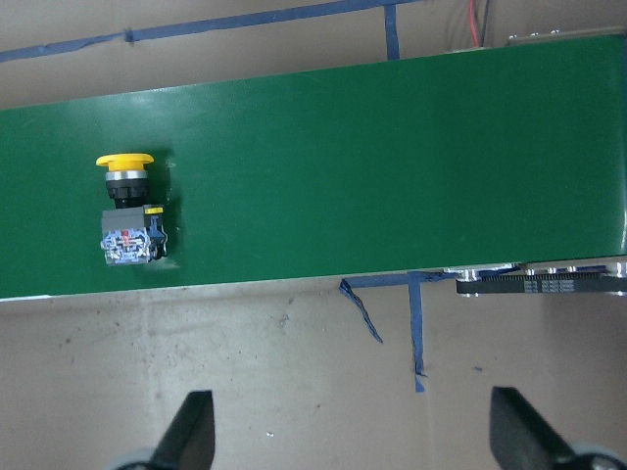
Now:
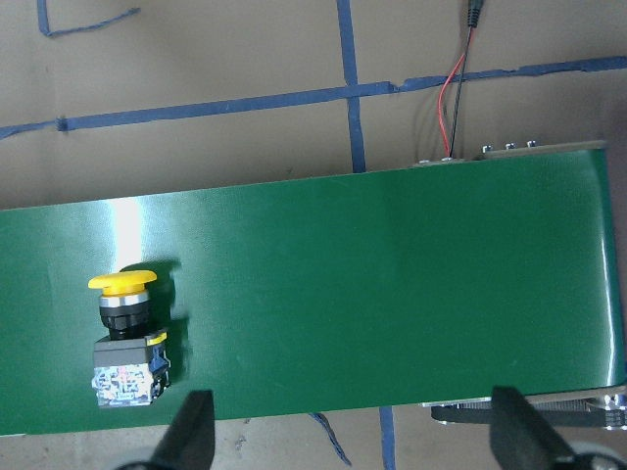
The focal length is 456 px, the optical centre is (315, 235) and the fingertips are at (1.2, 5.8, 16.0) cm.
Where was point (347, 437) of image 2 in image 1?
[380, 318]
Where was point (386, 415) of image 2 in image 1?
[415, 298]
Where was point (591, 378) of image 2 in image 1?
[604, 247]
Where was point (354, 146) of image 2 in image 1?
[390, 50]
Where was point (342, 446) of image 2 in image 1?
[375, 326]
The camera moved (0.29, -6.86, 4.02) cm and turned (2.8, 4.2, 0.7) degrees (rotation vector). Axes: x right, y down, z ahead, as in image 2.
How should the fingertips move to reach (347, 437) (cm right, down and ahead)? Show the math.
Match in image 1: (380, 318)
Lens distortion: small
With the camera's turn undone = (380, 318) rotated by (-2.8, -4.2, -0.7) degrees = (348, 340)
Disparity in y = 340 − 437 = -97 px
Pixels from centre = 340 − 235 = 105 px
Depth = (focal length × move down − pixels from centre × move ahead) ÷ disparity = (456 × (-6.86) − 105 × 4.02) ÷ (-97) = (-3128.16 − 422.1) ÷ (-97) = -3550.26 ÷ (-97) = 36.6 cm
Right of the camera = (x − centre x) × depth ÷ focal length = (347 − 315) × 36.6 ÷ 456 = 2.6 cm
Down from the camera = (y − centre y) × depth ÷ focal length = (437 − 235) × 36.6 ÷ 456 = 16.2 cm
From the fingertips = (right, down, depth) − fingertips = (2.6, 16.2, 36.6) − (1.2, 5.8, 16.0) = (1.4, 10.4, 20.6) cm
Between the fingers? no
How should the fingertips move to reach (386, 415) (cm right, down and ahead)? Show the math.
Match in image 1: (415, 298)
Lens distortion: small
With the camera's turn undone = (415, 298) rotated by (-2.8, -4.2, -0.7) degrees = (382, 319)
Disparity in y = 319 − 415 = -96 px
Pixels from centre = 319 − 235 = 84 px
Depth = (focal length × move down − pixels from centre × move ahead) ÷ disparity = (456 × (-6.86) − 84 × 4.02) ÷ (-96) = (-3128.16 − 337.68) ÷ (-96) = -3465.84 ÷ (-96) = 36.1 cm
Right of the camera = (x − centre x) × depth ÷ focal length = (386 − 315) × 36.1 ÷ 456 = 5.6 cm
Down from the camera = (y − centre y) × depth ÷ focal length = (415 − 235) × 36.1 ÷ 456 = 14.2 cm
From the fingertips = (right, down, depth) − fingertips = (5.6, 14.2, 36.1) − (1.2, 5.8, 16.0) = (4.4, 8.4, 20.1) cm
Between the fingers? no
